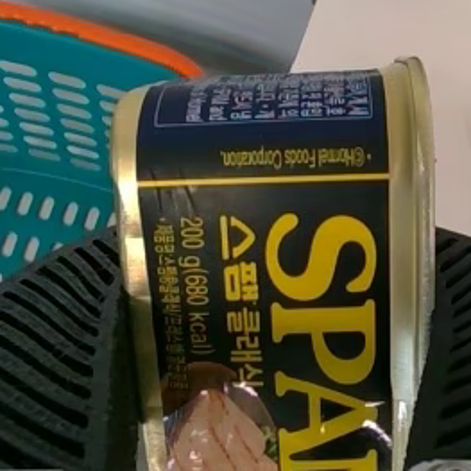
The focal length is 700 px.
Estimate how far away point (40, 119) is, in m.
0.52
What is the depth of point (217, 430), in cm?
11.4
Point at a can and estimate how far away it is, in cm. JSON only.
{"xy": [274, 194], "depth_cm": 10.6}
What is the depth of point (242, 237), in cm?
10.7
